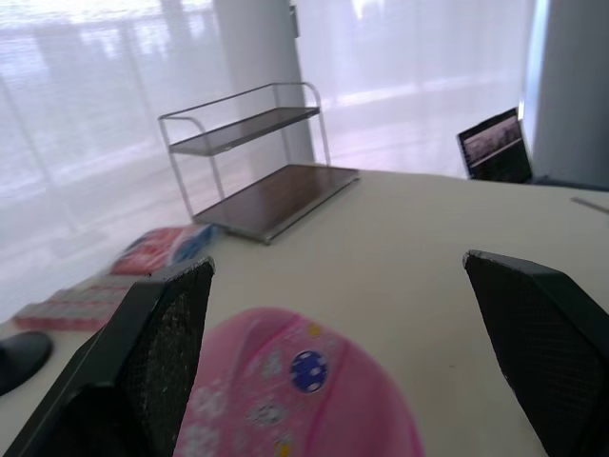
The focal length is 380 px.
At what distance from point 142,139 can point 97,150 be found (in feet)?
0.282

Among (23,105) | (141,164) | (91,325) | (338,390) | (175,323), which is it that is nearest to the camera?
(175,323)

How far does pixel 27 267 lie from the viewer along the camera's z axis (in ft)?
1.982

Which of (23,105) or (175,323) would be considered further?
(23,105)

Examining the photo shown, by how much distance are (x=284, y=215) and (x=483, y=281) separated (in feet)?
1.729

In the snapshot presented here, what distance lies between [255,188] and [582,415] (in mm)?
713

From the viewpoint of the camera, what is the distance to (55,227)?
0.628 meters

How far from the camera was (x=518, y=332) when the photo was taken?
80mm

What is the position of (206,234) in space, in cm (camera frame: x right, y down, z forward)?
(-15.7, 1.0, 61.1)

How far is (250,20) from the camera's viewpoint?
2.742 ft

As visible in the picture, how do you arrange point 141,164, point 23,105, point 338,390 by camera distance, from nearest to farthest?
point 338,390 < point 23,105 < point 141,164

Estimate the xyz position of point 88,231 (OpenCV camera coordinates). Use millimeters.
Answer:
(-384, 6, 668)

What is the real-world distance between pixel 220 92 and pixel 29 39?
351 mm

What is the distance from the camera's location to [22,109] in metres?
0.572

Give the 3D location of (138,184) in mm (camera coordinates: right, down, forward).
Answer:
(-319, -86, 728)

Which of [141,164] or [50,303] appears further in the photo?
[141,164]

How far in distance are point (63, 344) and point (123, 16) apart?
0.548 m

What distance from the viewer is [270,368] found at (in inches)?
8.08

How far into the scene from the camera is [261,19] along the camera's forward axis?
2.809 ft

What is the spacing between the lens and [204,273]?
9.3cm

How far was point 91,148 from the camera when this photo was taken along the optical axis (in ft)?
2.153

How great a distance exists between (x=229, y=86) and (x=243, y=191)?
0.265m

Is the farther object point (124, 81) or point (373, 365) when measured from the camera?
point (124, 81)
